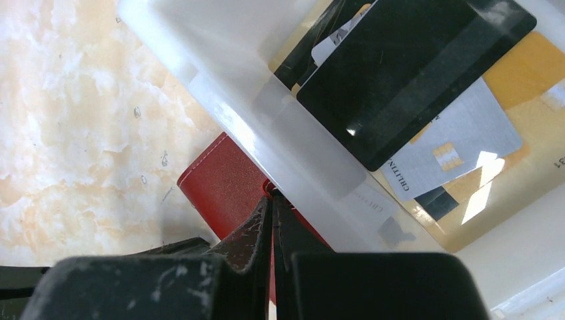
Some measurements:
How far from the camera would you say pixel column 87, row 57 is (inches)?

8.1 inches.

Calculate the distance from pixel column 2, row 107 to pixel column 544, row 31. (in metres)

~0.371 metres

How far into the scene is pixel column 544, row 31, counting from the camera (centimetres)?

Depth: 10.9 centimetres.

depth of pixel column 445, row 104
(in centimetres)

12.3 centimetres or so.

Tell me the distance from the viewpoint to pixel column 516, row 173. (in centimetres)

Estimated at 12.4 centimetres.

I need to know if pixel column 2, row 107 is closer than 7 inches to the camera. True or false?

False

